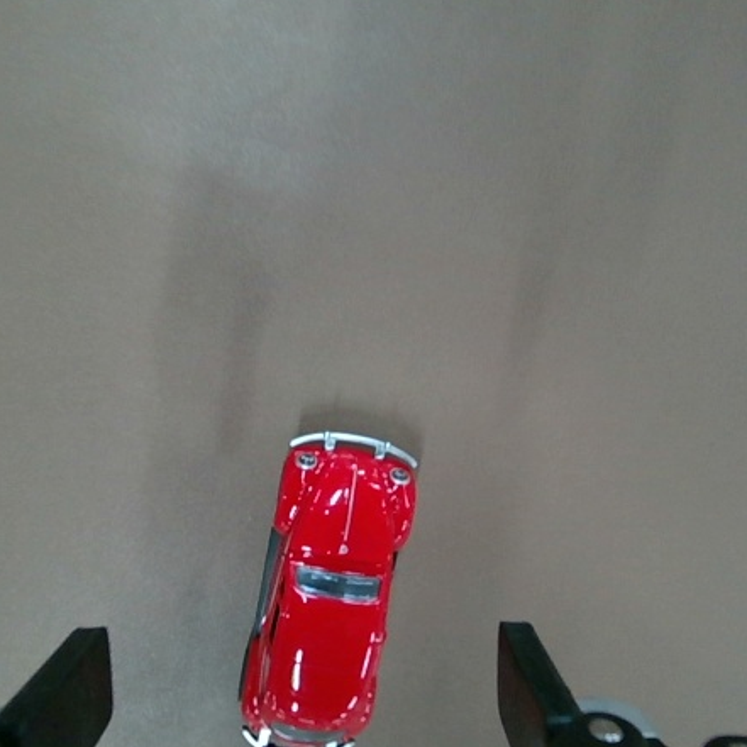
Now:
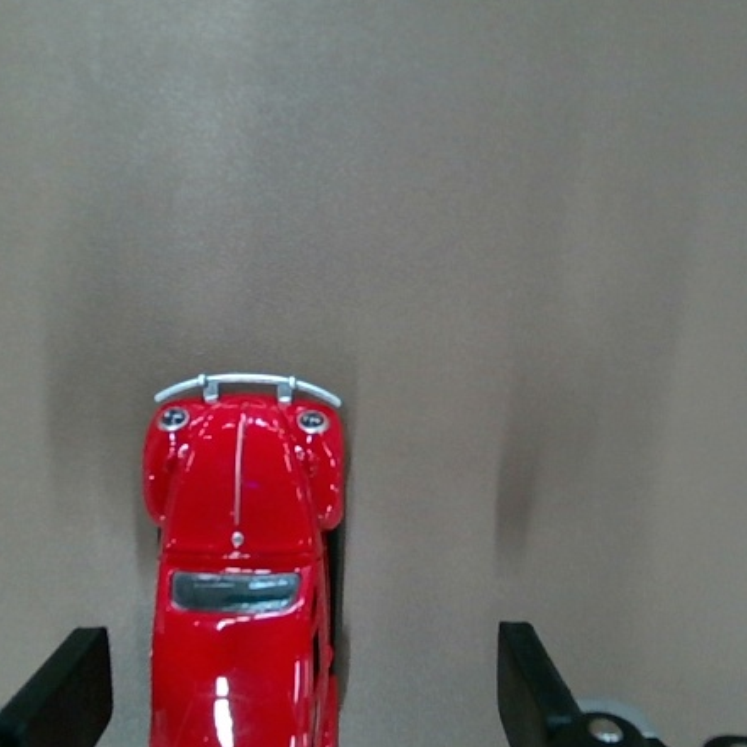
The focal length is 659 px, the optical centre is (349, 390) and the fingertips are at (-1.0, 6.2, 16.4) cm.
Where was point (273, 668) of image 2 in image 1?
[355, 641]
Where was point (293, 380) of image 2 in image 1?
[389, 445]
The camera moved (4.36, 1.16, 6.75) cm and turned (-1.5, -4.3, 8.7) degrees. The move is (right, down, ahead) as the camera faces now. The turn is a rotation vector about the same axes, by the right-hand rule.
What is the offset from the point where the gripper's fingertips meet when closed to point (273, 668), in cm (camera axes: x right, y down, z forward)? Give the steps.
Match in image 1: (355, 641)
Lens distortion: small
With the camera's turn undone = (355, 641) rotated by (1.5, 4.3, -8.7) degrees = (441, 615)
Shift in x = 441 − 273 = 168 px
Pixels from centre = 441 − 349 = 92 px
Depth = (focal length × move right − pixels from centre × move ahead) / shift = (659 × 4.36 − 92 × 6.75) / 168 = (2873.24 − 621) / 168 = 2252.24 / 168 = 13.4 cm
Right of the camera = (x − centre x) × depth / focal length = (273 − 349) × 13.4 / 659 = -1.5 cm
Down from the camera = (y − centre y) × depth / focal length = (668 − 390) × 13.4 / 659 = 5.7 cm
Offset = (right, down, depth) − fingertips = (-1.5, 5.7, 13.4) − (-1.0, 6.2, 16.4) = (-0.5, -0.5, -3.0) cm
Is that point where the fingertips would close? maybe
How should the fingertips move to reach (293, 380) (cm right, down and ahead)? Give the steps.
Match in image 1: (389, 445)
Lens distortion: small
With the camera's turn undone = (389, 445) rotated by (1.5, 4.3, -8.7) degrees = (445, 418)
Shift in x = 445 − 293 = 152 px
Pixels from centre = 445 − 349 = 96 px
Depth = (focal length × move right − pixels from centre × move ahead) / shift = (659 × 4.36 − 96 × 6.75) / 152 = (2873.24 − 648) / 152 = 2225.24 / 152 = 14.6 cm
Right of the camera = (x − centre x) × depth / focal length = (293 − 349) × 14.6 / 659 = -1.2 cm
Down from the camera = (y − centre y) × depth / focal length = (380 − 390) × 14.6 / 659 = -0.2 cm
Offset = (right, down, depth) − fingertips = (-1.2, -0.2, 14.6) − (-1.0, 6.2, 16.4) = (-0.2, -6.4, -1.8) cm
Is that point where the fingertips would close? no
